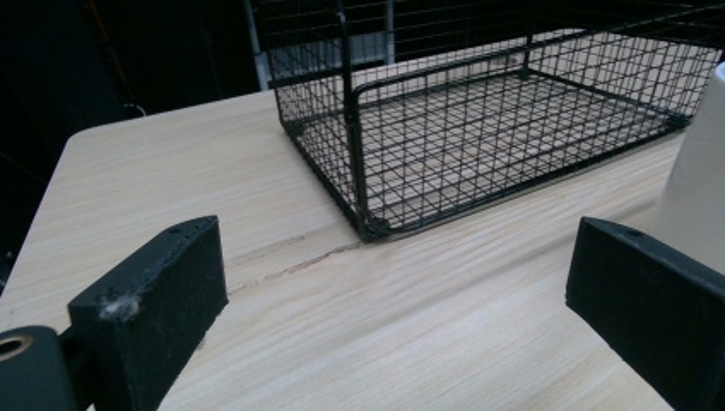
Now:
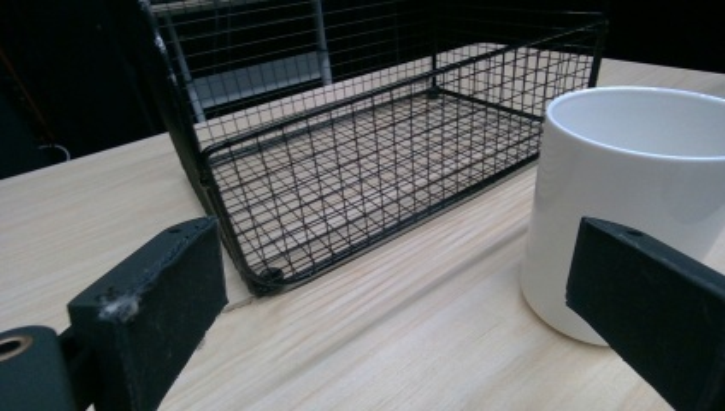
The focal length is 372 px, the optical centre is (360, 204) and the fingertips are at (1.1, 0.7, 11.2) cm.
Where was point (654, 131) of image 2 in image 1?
out of view
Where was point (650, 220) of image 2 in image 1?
out of view
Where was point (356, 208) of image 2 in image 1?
[456, 172]
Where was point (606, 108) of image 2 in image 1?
out of view
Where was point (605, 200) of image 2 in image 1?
out of view
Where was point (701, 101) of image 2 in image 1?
out of view
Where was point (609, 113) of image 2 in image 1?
out of view
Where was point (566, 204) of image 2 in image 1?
out of view
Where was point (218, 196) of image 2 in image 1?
[359, 134]
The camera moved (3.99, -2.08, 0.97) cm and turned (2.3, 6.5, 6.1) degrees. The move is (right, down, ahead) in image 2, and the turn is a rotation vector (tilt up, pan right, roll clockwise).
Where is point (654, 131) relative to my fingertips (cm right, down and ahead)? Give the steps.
Same point in image 1: out of view, so can't triangulate
Estimated depth ≈ 16.8 cm
Right of the camera ≈ 13.4 cm
Down from the camera ≈ -3.4 cm
Offset = (right, down, depth) - fingertips = (13.4, -3.4, 16.8) - (1.1, 0.7, 11.2) = (12.3, -4.1, 5.6) cm
Between the fingers? no
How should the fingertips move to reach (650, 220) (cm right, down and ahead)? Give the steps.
Same point in image 1: out of view, so can't triangulate
Estimated depth ≈ 12.5 cm
Right of the camera ≈ 9.9 cm
Down from the camera ≈ 0.5 cm
Offset = (right, down, depth) - fingertips = (9.9, 0.5, 12.5) - (1.1, 0.7, 11.2) = (8.8, -0.2, 1.3) cm
Between the fingers? no
